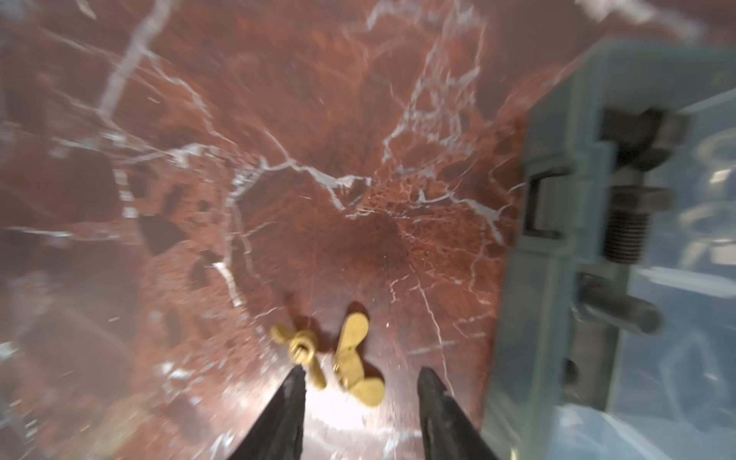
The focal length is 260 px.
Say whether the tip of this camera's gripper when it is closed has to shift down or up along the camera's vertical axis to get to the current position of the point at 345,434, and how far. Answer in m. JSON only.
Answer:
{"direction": "down", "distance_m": 0.060}

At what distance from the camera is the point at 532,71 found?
0.445ft

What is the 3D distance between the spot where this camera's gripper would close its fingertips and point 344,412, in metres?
0.07

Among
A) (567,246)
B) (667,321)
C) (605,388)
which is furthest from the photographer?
(605,388)

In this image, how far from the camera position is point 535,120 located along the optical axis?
12.4 centimetres

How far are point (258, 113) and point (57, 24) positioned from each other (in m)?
0.13

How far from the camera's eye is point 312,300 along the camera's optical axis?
0.490 feet

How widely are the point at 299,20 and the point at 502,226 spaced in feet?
0.50

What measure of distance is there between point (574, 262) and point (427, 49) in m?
0.12

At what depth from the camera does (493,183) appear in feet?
0.46

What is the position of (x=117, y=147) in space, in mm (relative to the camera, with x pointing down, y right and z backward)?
(-46, -141, -152)

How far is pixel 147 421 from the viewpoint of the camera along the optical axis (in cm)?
16.1

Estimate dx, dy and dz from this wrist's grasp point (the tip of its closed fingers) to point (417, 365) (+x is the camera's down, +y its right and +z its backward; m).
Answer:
(0.020, 0.034, -0.053)

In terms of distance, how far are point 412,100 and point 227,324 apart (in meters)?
0.16

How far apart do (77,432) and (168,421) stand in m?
0.06

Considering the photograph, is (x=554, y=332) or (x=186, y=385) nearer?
(x=554, y=332)

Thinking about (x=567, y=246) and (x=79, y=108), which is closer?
(x=567, y=246)

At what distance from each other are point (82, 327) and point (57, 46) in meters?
0.16

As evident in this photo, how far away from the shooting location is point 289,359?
15.2 cm

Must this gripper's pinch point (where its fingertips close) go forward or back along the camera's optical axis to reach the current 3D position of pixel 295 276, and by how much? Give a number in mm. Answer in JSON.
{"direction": "forward", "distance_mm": 55}

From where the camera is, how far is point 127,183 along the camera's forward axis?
0.15 meters

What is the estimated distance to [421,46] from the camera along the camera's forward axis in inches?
5.45

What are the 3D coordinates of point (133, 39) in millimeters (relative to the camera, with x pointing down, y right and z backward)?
(-103, -128, -148)

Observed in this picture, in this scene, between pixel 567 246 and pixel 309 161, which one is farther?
pixel 309 161

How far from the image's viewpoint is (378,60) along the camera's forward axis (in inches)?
5.52

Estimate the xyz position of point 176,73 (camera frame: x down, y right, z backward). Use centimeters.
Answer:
(-8.4, -10.3, -14.8)

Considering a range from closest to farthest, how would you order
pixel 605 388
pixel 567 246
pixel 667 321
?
pixel 567 246, pixel 667 321, pixel 605 388
